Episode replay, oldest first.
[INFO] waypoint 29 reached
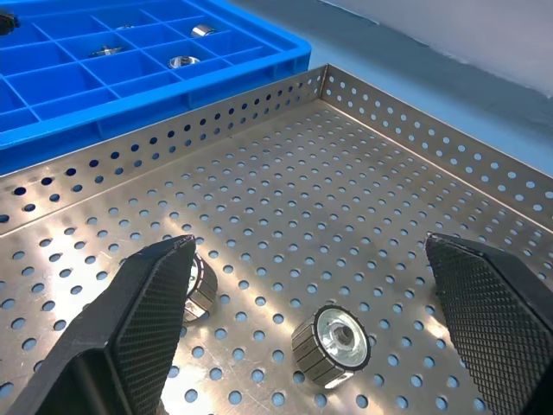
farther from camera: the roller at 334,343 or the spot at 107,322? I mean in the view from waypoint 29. The roller at 334,343.
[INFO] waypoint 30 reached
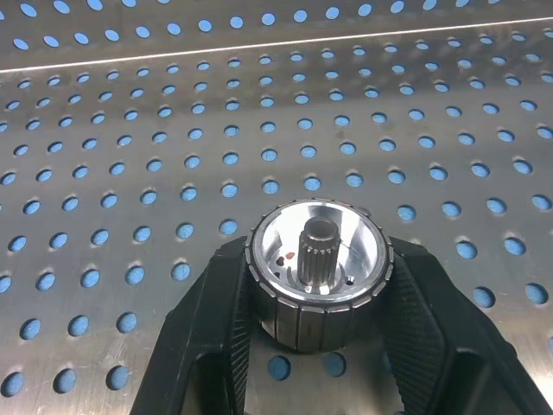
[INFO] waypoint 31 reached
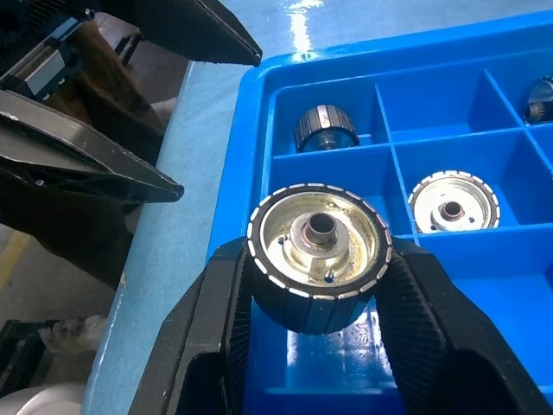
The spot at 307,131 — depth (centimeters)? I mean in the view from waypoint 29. Approx. 37.2 cm.
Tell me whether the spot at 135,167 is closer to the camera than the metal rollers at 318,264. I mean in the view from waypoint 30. Nope.
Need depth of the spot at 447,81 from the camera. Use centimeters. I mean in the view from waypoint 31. Approx. 18.5 cm.
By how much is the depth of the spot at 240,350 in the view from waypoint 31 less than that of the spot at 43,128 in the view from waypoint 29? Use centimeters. 14.9 cm.
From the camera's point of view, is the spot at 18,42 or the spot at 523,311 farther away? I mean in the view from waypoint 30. The spot at 18,42.
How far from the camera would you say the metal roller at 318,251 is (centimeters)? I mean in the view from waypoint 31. Approx. 8.4 cm.
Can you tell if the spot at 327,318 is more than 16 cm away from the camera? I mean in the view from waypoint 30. Nope.
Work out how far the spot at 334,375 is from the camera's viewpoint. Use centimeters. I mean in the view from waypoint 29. Approx. 17.3 cm.
